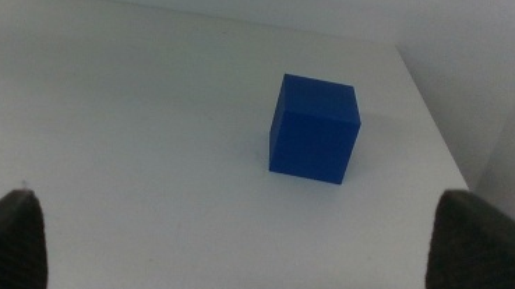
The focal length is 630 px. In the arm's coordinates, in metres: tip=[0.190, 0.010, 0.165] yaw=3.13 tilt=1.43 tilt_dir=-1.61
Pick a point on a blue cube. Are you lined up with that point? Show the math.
Blue cube: at (314, 127)
Where the gripper would land if it went straight down: below the picture
Offset right in the picture ≈ 0.086 m
Offset up in the picture ≈ 0.244 m
Picture right, in the arm's axes = (cos(yaw), sin(yaw)) = (cos(3.13), sin(3.13)) = (-1.000, 0.012)
Picture up, in the arm's axes = (-sin(yaw), cos(yaw)) = (-0.012, -1.000)
Move = offset right × picture right + offset up × picture up = 0.086 × (-1.000, 0.012) + 0.244 × (-0.012, -1.000) = (-0.089, -0.243) m
New position = tip + move = (0.190, 0.010) + (-0.089, -0.243) = (0.101, -0.233) m
Distance to move = √((-0.089)² + (-0.243)²) = 0.259 m
Lined up (within 0.02 m)? 0.259 ≥ 0.02, so no
